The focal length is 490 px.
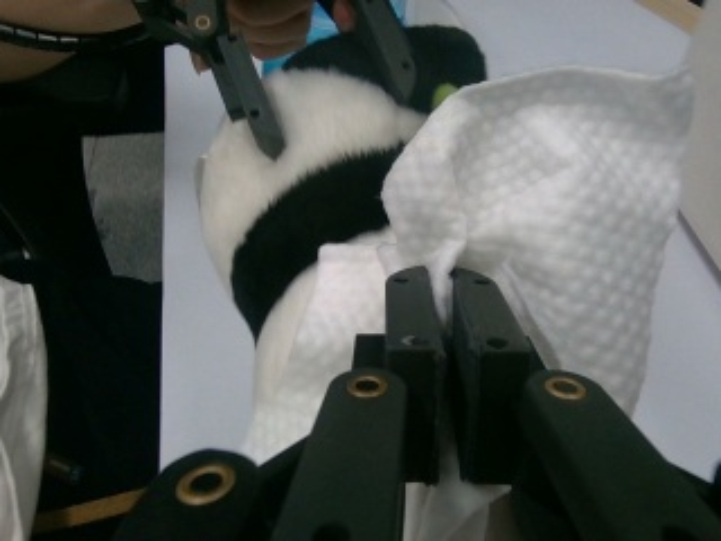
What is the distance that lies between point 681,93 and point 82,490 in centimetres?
37.8

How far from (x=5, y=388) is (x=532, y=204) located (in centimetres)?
33.2

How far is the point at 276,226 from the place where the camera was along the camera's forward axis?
164 millimetres

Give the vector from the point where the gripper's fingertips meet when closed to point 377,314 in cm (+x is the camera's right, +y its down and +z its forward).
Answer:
(-1.1, 0.4, 0.9)

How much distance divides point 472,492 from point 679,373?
0.691ft

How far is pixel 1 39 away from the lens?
33.9 cm

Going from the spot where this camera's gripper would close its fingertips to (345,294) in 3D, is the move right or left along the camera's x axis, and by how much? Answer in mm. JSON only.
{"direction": "left", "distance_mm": 19}

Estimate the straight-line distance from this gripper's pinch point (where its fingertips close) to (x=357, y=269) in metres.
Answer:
0.025

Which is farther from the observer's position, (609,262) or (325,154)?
(325,154)

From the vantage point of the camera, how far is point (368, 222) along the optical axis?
6.07 inches

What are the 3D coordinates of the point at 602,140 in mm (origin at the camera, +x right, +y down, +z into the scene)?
(55, -29, 108)

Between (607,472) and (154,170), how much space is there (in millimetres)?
1669

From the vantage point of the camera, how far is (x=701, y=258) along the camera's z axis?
0.925 ft

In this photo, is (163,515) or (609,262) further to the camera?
(609,262)

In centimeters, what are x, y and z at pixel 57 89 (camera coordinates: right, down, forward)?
(-24.7, -14.9, 41.2)

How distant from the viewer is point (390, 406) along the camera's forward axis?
6.5 cm

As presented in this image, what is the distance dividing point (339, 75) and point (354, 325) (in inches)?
3.66

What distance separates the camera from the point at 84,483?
0.326 metres

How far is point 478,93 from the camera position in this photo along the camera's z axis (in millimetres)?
104

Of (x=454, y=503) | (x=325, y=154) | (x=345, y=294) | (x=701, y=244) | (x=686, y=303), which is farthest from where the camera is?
(x=701, y=244)

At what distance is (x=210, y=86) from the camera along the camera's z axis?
47.1cm

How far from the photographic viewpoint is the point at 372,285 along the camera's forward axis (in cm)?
12.6

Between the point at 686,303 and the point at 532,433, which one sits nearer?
the point at 532,433

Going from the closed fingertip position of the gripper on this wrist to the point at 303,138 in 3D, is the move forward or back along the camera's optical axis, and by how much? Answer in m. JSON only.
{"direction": "forward", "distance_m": 0.051}

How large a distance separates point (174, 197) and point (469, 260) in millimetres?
304

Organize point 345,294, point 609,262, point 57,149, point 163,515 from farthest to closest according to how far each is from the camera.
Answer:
point 57,149 → point 345,294 → point 609,262 → point 163,515

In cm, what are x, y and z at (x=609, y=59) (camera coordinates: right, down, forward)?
(23.3, -19.7, 44.2)
